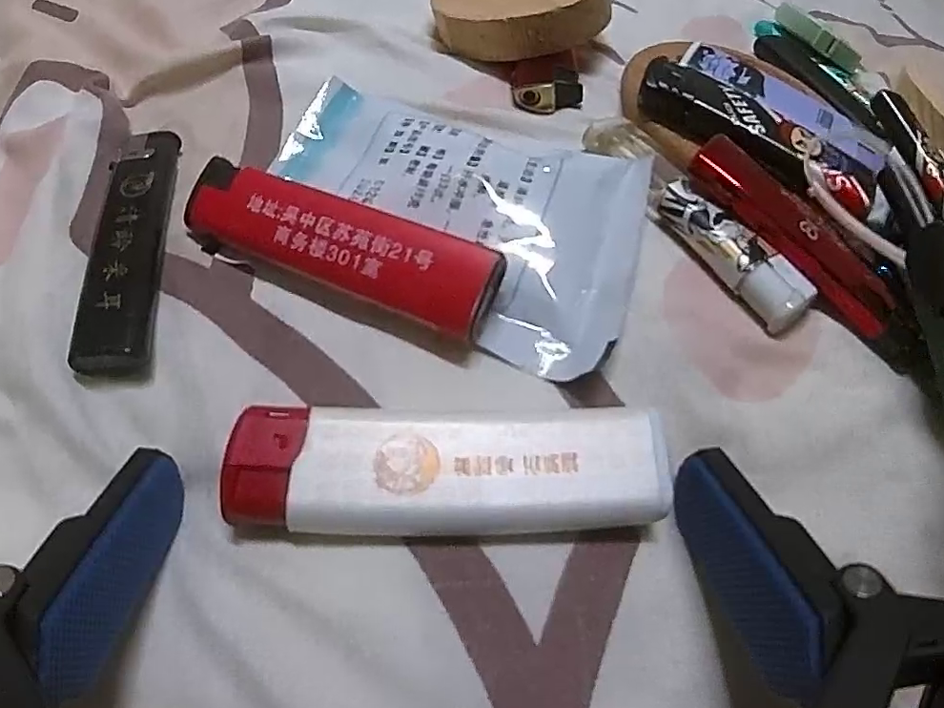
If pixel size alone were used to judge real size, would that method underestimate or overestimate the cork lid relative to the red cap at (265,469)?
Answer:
underestimate
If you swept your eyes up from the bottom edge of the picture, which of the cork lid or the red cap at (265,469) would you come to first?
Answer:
the red cap
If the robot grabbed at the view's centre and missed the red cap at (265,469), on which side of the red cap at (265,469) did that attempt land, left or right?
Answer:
right
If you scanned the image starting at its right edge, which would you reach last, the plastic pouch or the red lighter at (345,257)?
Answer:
the red lighter
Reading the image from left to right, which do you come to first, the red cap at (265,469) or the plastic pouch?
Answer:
the red cap
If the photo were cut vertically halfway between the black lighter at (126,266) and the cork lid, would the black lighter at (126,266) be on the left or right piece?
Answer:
left
